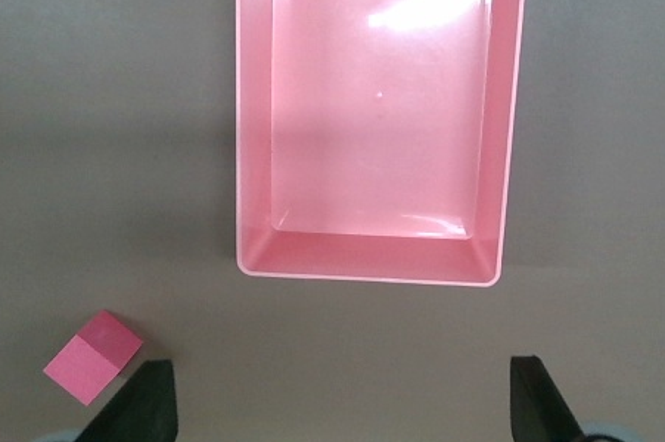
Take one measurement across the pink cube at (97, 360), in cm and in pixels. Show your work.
True size ≈ 6.0 cm
Opposite edges: (72, 337), (115, 376)
Size in pixels = √((115 − 72)² + (376 − 337)²) = 58 px
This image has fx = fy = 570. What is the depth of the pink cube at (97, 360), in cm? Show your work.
Depth = focal length × true size / size in pixels = 570 × 6.0 / 58 = 59.0 cm
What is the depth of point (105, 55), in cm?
58.4
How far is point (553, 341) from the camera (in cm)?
63.7
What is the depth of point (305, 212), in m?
0.614
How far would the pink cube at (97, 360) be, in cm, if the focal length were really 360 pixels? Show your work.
Depth = focal length × true size / size in pixels = 360 × 6.0 / 58 = 37.2 cm
